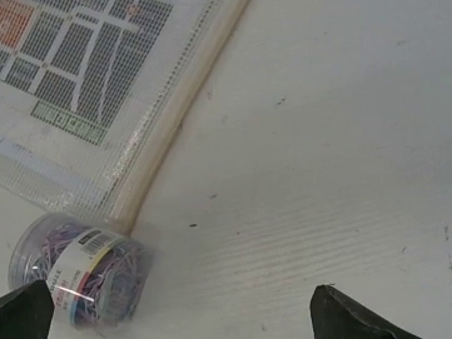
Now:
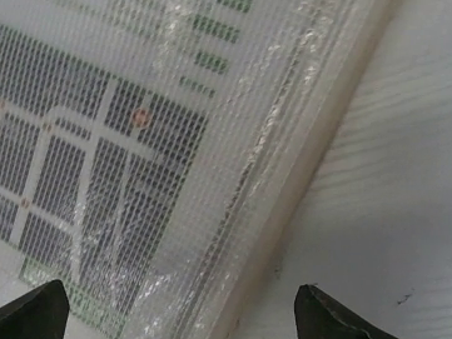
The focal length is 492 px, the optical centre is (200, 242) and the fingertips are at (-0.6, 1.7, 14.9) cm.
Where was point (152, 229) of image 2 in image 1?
[129, 72]
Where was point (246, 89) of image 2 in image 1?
out of view
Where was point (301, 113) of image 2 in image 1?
[225, 2]
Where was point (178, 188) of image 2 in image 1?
[149, 47]
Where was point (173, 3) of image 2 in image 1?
out of view
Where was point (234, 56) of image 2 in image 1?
out of view
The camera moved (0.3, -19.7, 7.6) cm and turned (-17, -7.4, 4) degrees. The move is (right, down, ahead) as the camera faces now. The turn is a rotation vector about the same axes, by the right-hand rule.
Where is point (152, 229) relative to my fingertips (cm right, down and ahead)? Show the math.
Same point in image 1: (129, 72)
Lens distortion: small
Corrected for the turn = (129, 72) rotated by (17, 7.4, -4) degrees = (168, -108)
Disparity in y = -108 - 229 = -337 px
Pixels from centre = -108 - 242 = -350 px
Depth = (focal length * move down - pixels from centre * move ahead) / disparity = (492 * (-19.7) - (-350) * 7.6) / (-337) = (-9692.4 - (-2660)) / (-337) = -7032.4 / (-337) = 20.9 cm
Right of the camera = (x - centre x) * depth / focal length = (152 - 200) * 20.9 / 492 = -2.0 cm
Down from the camera = (y - centre y) * depth / focal length = (229 - 242) * 20.9 / 492 = -0.6 cm
From the fingertips = (right, down, depth) - fingertips = (-2.0, -0.6, 20.9) - (-0.6, 1.7, 14.9) = (-1.4, -2.3, 6.0) cm
Would closing now pinch that exact spot? no
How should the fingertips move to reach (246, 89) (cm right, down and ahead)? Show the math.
Same point in image 1: out of view, so can't triangulate
Depth ≈ 18.3 cm
Right of the camera = (x - centre x) * depth / focal length = (246 - 200) * 18.3 / 492 = 1.7 cm
Down from the camera = (y - centre y) * depth / focal length = (89 - 242) * 18.3 / 492 = -5.7 cm
From the fingertips = (right, down, depth) - fingertips = (1.7, -5.7, 18.3) - (-0.6, 1.7, 14.9) = (2.3, -7.4, 3.4) cm
Would closing now pinch that exact spot? no
